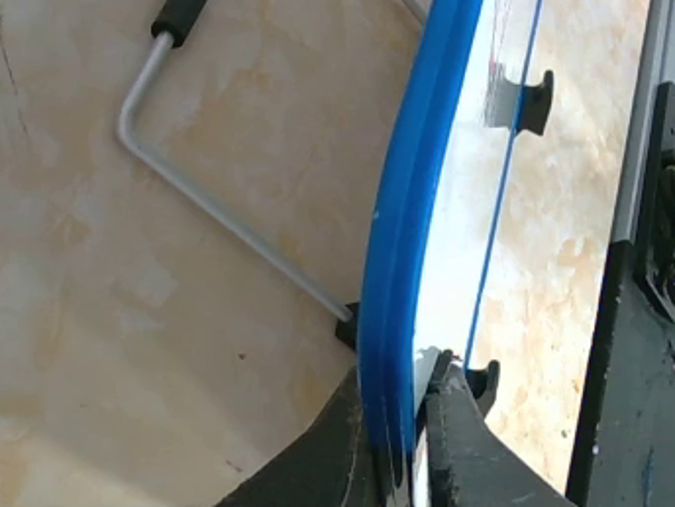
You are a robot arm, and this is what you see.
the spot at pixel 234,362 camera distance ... 9 inches
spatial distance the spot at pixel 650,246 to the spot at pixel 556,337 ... 5 inches
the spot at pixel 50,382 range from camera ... 8 inches
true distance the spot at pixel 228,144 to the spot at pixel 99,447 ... 4 inches
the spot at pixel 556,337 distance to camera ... 15 inches
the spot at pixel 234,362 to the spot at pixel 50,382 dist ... 2 inches
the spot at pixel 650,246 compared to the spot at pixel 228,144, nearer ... The spot at pixel 228,144
